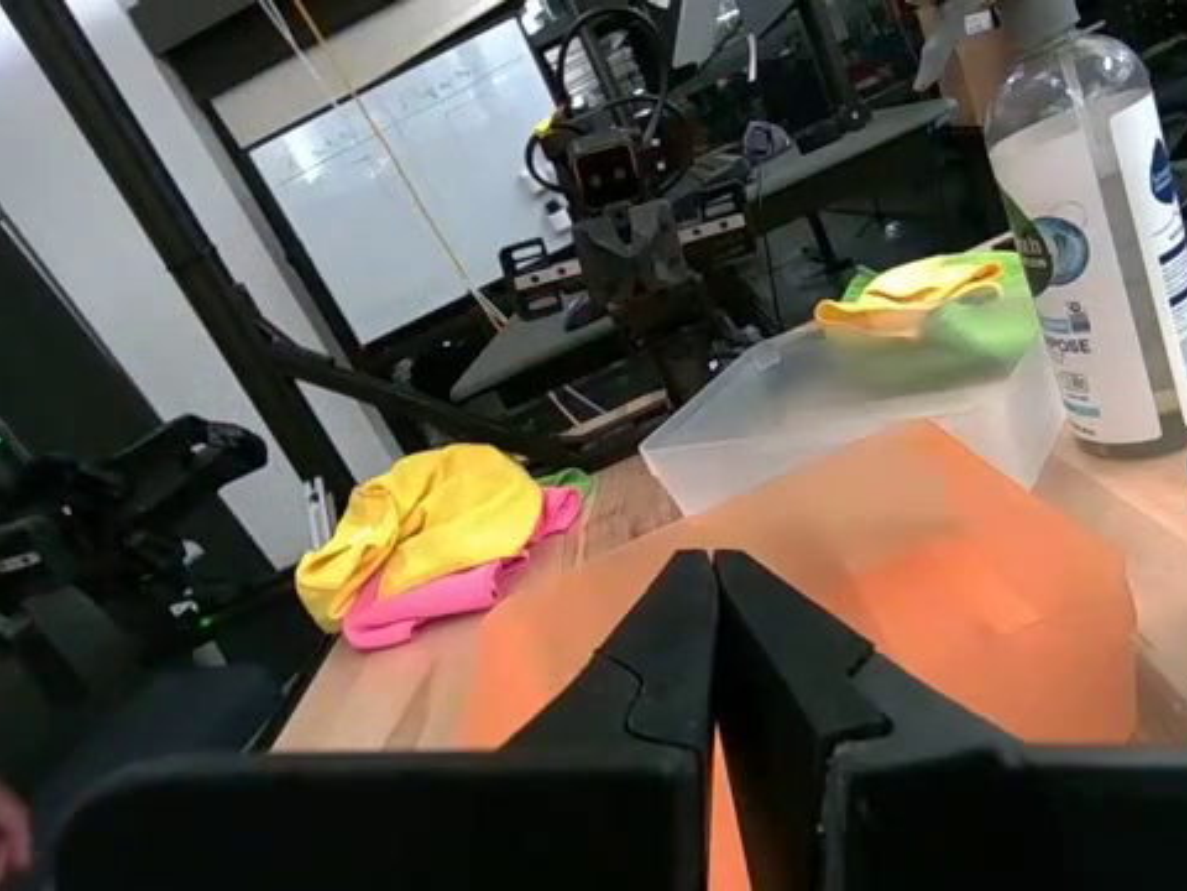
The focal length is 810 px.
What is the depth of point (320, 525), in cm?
76.1
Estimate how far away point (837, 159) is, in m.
1.10
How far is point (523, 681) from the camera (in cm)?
41.7
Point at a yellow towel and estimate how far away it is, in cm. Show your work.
Position in the image: (443, 516)
Endpoints: (298, 574), (528, 477)
Size in the image = √((528 - 298)² + (574 - 477)²) = 250 px
Real size ≈ 20.3 cm
Distance = focal length · real size / size in the image = 810 · 20.3 / 250 = 65.8 cm
